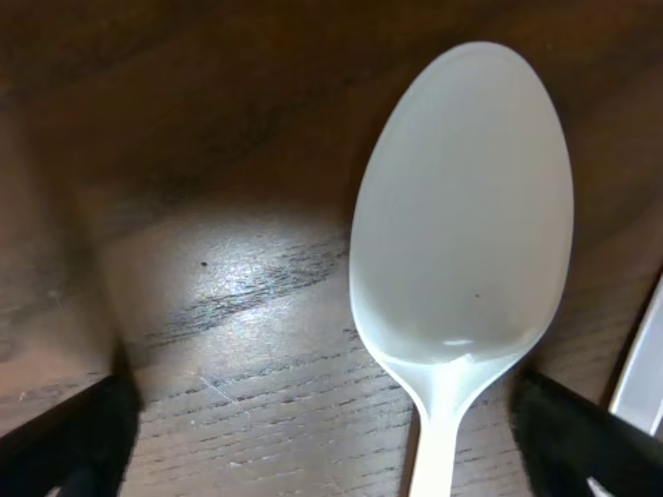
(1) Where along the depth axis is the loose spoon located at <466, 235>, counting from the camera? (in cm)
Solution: about 7.8 cm
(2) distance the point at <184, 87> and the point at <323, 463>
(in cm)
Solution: about 8.8 cm
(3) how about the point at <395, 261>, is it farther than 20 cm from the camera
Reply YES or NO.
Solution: NO
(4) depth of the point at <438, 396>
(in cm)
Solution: about 9.1 cm
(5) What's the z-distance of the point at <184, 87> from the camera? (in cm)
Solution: about 6.5 cm
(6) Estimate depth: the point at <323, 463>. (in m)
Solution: about 0.107 m
